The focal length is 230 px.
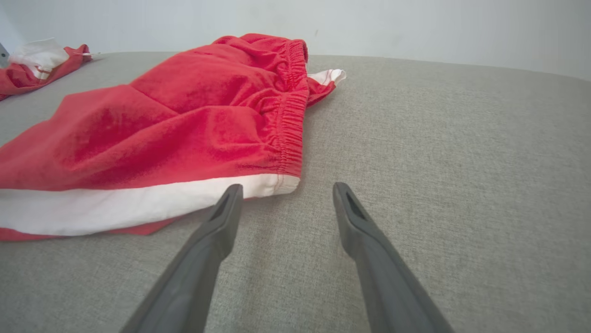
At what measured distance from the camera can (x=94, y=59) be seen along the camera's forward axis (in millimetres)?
437

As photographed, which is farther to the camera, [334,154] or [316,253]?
[334,154]

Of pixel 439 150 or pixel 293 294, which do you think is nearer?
pixel 293 294

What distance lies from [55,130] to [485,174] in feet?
1.072

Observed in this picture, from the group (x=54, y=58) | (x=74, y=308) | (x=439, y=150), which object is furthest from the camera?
(x=54, y=58)

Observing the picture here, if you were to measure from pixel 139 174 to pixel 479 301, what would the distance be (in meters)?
0.221

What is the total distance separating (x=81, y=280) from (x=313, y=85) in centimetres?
23.4

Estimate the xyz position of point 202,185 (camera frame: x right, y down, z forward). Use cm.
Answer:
(-6.0, 0.1, 14.3)

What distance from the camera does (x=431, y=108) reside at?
0.733 feet

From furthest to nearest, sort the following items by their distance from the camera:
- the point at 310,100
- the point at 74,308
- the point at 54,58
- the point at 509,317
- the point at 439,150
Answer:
the point at 54,58
the point at 310,100
the point at 439,150
the point at 74,308
the point at 509,317

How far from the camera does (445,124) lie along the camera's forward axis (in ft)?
0.675

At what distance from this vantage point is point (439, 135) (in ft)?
0.637

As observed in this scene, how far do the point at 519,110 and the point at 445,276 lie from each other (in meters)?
0.217

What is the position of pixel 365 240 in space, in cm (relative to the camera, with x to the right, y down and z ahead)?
(2.4, 2.0, 8.0)

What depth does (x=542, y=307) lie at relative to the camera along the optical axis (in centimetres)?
10.8

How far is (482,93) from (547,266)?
20.8cm

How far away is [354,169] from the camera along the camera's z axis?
17.5 cm

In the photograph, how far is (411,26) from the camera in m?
0.455

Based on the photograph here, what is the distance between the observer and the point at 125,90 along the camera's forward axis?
0.153 m

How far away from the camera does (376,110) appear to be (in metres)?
0.225

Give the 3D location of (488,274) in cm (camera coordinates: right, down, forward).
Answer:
(10.5, 5.0, 12.1)

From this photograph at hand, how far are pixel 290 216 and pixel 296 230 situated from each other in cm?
1.1

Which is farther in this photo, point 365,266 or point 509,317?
point 509,317
